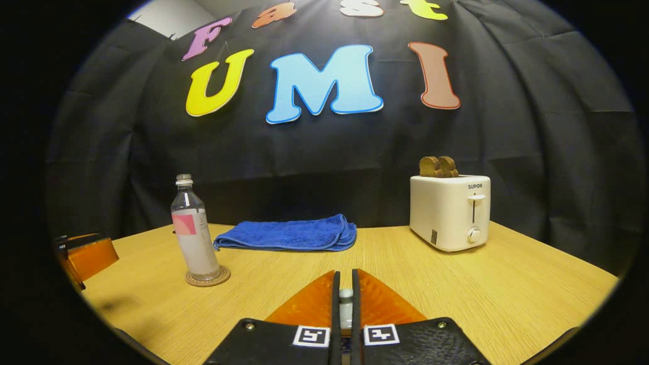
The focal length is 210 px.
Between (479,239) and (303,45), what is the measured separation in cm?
89.0

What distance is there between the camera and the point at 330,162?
59.1 centimetres

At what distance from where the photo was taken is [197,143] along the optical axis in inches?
25.76

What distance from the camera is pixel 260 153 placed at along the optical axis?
630 millimetres

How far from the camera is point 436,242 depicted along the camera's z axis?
340mm

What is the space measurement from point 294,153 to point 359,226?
0.321 meters

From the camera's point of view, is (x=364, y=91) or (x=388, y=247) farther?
(x=364, y=91)

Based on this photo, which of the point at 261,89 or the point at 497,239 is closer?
the point at 497,239

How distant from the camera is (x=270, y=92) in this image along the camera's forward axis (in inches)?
24.50

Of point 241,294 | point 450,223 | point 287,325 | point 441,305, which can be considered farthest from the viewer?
point 450,223

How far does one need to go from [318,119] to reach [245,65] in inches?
17.48

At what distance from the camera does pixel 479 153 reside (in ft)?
1.659

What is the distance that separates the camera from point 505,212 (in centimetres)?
45.1

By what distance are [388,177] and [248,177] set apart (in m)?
0.447

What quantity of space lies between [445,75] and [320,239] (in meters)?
0.720

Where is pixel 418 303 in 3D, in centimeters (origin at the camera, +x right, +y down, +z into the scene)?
(11.5, 17.6, 19.3)

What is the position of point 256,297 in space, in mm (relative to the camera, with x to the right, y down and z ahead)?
(-105, 191, 242)

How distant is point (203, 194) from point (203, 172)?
0.090 m

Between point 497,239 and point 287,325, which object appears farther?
point 497,239

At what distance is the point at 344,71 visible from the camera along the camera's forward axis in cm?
57.5

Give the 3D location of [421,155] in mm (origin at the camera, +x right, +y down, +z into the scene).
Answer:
(287, -92, 545)

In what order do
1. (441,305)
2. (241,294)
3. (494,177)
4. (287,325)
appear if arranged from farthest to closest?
(494,177) → (241,294) → (441,305) → (287,325)

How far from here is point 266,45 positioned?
64.0cm
